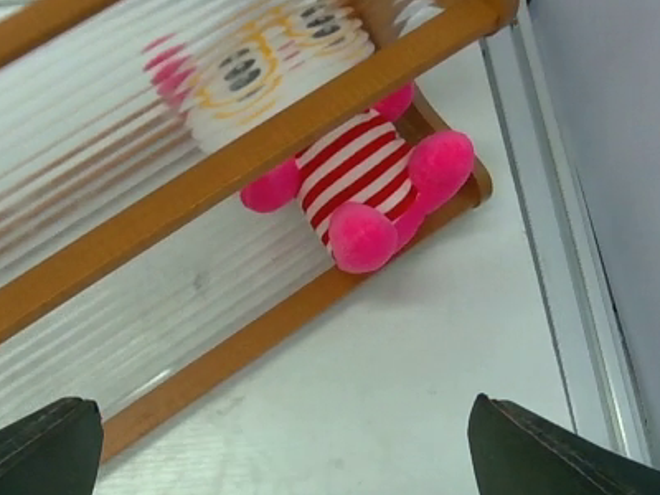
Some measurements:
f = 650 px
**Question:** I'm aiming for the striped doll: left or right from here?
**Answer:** Right

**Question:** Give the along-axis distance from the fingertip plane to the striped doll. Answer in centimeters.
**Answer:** 22.4 cm

